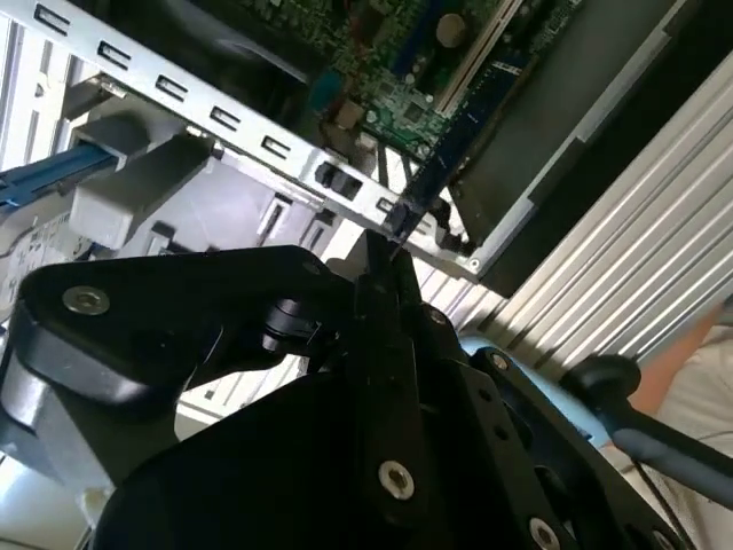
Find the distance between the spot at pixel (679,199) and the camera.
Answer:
I'd say 374mm.
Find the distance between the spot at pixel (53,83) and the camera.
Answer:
I'd say 219mm.
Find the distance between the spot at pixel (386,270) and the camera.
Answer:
I'd say 131mm.
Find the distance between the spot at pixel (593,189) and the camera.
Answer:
I'd say 193mm.
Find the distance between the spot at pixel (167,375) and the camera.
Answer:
I'd say 68mm.
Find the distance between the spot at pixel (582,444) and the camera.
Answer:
I'd say 93mm.
